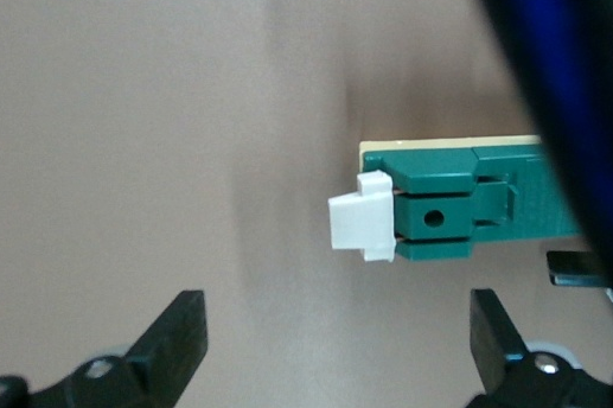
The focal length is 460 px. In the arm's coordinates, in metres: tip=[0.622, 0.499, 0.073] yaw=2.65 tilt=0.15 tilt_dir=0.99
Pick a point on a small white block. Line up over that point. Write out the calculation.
Small white block: pixel (361, 216)
Where the gripper would land: (342, 256)
Error right in the picture: about 0.008 m
Error up in the picture: about 0.018 m
Picture right, in the arm's axes = (cos(yaw), sin(yaw)) = (cos(2.65), sin(2.65)) = (-0.882, 0.472)
Picture up, in the arm's axes = (-sin(yaw), cos(yaw)) = (-0.472, -0.882)
Move = error right * picture right + error up * picture up = 0.008 * (-0.882, 0.472) + 0.018 * (-0.472, -0.882) = (-0.016, -0.012) m
Goal = tip + move = (0.622, 0.499) + (-0.016, -0.012) = (0.606, 0.487) m
Length of the move = sqrt((-0.016)^2 + (-0.012)^2) = 0.02000 m
Already lined up (within 0.02 m)? 0.02000 >= 0.02, so no
